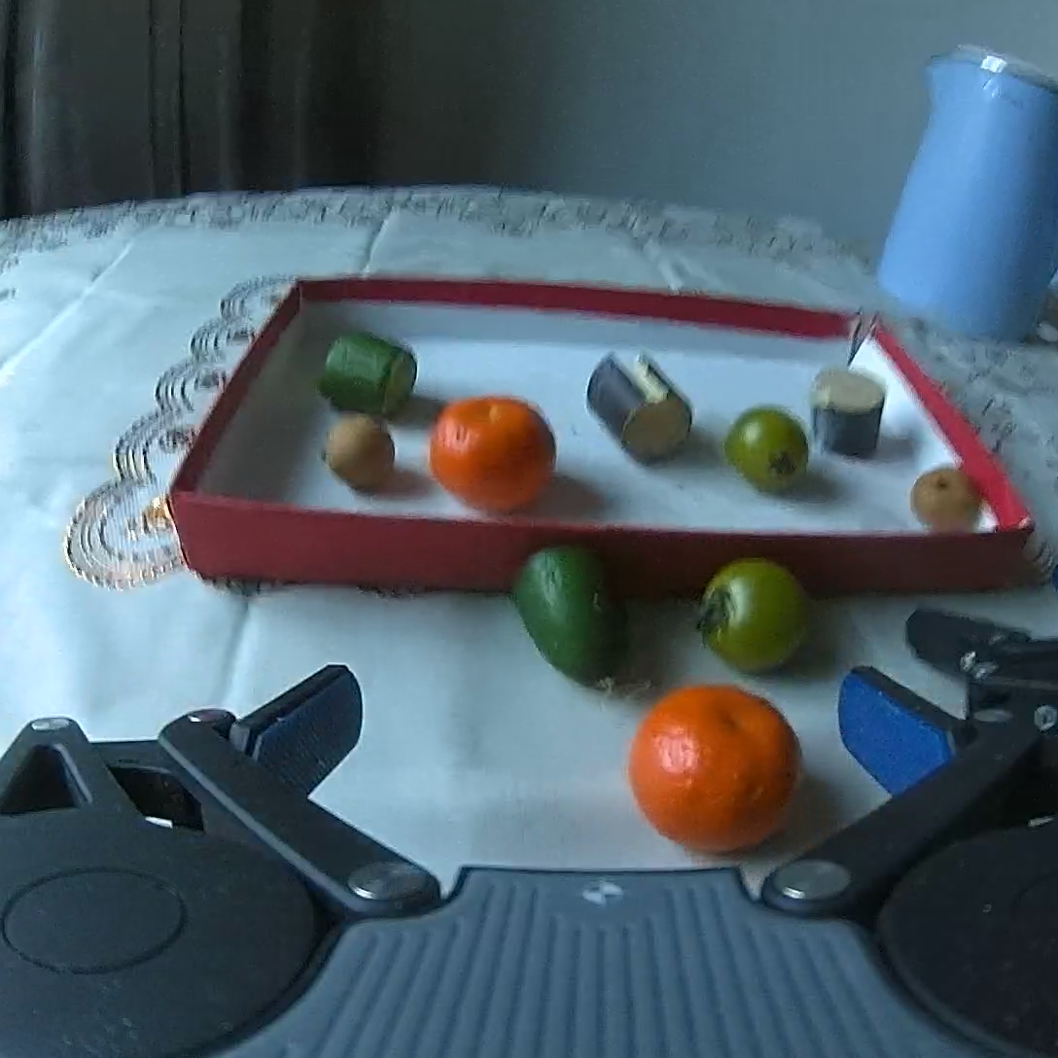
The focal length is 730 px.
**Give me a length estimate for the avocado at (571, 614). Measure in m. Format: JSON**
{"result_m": 0.043}

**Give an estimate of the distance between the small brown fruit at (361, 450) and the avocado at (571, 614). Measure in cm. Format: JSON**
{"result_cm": 10.3}

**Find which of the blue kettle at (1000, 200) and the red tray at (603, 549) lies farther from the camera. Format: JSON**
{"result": "blue kettle"}

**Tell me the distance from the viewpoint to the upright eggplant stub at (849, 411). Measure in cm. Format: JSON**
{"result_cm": 30.7}

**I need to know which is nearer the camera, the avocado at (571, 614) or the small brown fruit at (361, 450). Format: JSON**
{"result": "avocado"}

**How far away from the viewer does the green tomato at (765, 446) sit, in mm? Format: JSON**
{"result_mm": 277}

